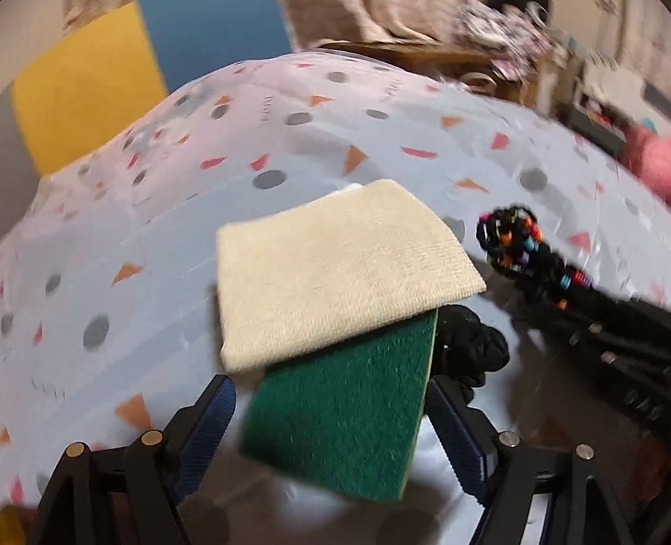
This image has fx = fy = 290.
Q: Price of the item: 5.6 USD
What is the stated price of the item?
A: 5.6 USD
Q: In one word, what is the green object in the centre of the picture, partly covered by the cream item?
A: Sponge
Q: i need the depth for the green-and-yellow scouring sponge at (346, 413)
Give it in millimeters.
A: 98
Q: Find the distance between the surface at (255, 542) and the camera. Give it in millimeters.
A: 88
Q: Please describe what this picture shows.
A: Two dark gripper fingers are positioned near a green scouring sponge partly covered by a cream cloth, with black items beside it, on a surface covered with a patterned plastic sheet.
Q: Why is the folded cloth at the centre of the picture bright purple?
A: It is cream, not purple.
